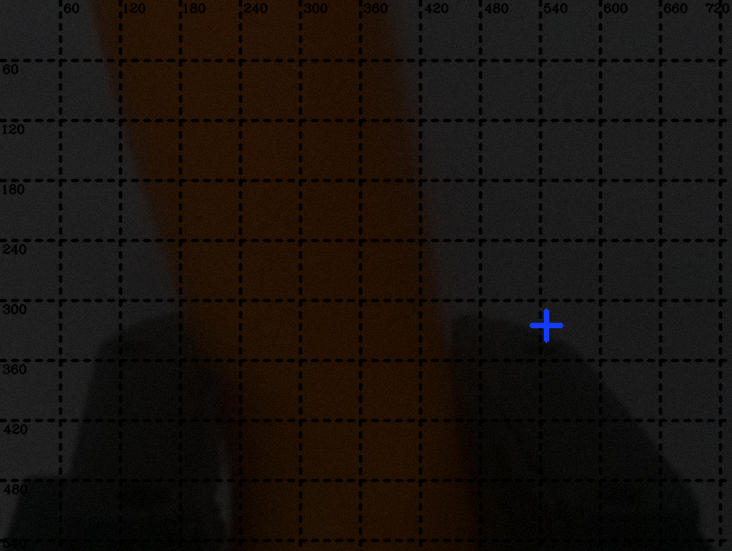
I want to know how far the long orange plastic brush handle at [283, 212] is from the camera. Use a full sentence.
The long orange plastic brush handle at [283, 212] sits 0.079 m from the camera.

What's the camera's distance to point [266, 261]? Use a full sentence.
Relative to the camera, point [266, 261] sits at a depth of 0.080 m.

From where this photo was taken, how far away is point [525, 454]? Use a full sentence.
Point [525, 454] appears at a camera distance of 0.083 m.

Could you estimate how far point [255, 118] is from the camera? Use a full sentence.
From the lens, point [255, 118] is about 0.079 m away.

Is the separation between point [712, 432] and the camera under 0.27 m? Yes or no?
yes

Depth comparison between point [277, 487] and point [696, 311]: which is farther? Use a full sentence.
Ranking point [277, 487] and point [696, 311] by depth, the farther comes out as point [696, 311].

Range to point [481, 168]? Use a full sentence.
Measured from the camera, point [481, 168] is 0.170 m away.

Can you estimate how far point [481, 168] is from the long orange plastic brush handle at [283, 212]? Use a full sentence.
The Euclidean distance from the long orange plastic brush handle at [283, 212] to point [481, 168] measures 0.094 m.

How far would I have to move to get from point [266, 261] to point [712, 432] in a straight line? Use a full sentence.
Point [266, 261] and point [712, 432] are 0.089 m apart.

